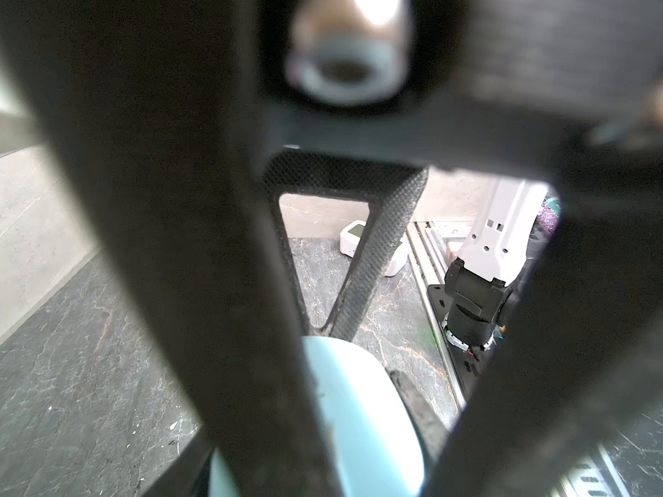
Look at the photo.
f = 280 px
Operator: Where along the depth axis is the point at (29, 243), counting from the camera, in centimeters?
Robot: Close to 51.0 cm.
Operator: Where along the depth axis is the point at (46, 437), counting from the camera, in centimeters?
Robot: Close to 34.1 cm.
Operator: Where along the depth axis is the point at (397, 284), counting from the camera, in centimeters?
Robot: Close to 54.4 cm.
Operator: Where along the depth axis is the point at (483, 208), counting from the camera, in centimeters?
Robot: Close to 33.0 cm.
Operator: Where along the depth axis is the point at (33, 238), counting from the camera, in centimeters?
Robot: Close to 51.6 cm.
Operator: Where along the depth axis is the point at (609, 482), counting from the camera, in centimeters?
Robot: Close to 32.0 cm.
